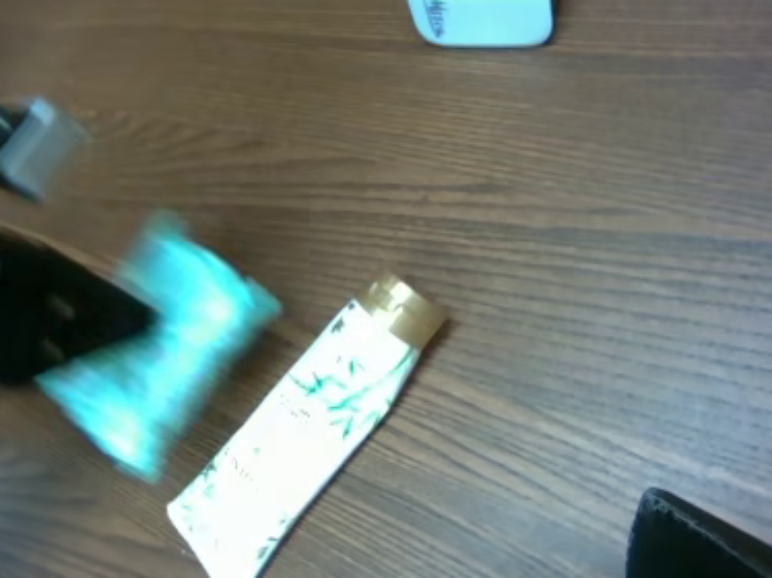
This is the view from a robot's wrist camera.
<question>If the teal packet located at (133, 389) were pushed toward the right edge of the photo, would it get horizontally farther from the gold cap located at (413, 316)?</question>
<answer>no</answer>
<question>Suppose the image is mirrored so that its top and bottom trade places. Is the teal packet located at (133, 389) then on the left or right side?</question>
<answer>left</answer>
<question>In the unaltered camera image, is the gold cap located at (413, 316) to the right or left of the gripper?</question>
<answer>right</answer>
